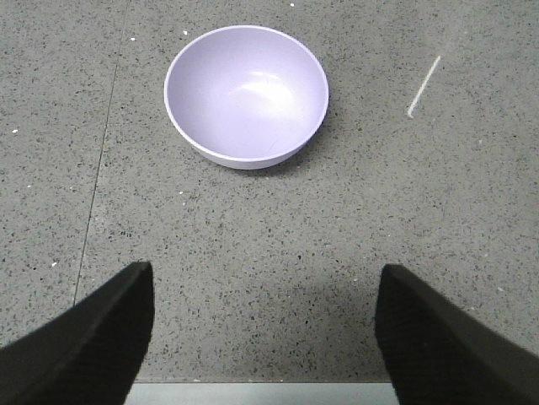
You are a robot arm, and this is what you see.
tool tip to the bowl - 0.298 m
